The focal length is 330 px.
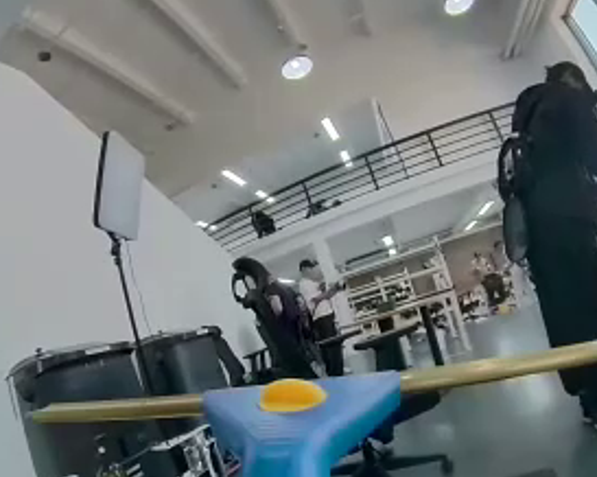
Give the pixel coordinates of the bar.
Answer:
[499,366]

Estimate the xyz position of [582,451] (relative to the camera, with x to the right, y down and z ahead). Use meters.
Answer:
(1.216, 0.787, 0.943)

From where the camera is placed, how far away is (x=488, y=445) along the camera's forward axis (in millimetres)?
1293

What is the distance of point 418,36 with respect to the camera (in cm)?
613.8

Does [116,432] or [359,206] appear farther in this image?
[359,206]

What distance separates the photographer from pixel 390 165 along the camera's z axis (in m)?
6.674

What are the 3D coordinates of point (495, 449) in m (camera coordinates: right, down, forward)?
(0.964, 0.936, 1.225)

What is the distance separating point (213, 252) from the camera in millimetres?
4122

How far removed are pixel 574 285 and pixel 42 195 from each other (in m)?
3.108

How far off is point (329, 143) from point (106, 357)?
6492mm

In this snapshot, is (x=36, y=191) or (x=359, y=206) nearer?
(x=36, y=191)

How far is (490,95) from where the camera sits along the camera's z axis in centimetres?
602.5

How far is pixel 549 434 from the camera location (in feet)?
3.860

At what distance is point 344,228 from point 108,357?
5506 mm

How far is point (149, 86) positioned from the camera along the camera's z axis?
597.5 centimetres

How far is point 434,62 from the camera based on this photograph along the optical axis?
20.729ft

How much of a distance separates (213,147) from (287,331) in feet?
21.594

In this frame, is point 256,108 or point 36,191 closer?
point 36,191
